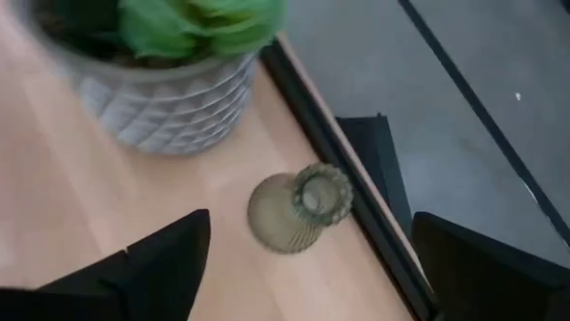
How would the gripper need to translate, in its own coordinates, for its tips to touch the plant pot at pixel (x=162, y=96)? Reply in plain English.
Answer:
It needs 73 millimetres left, 36 millimetres up and 66 millimetres forward.
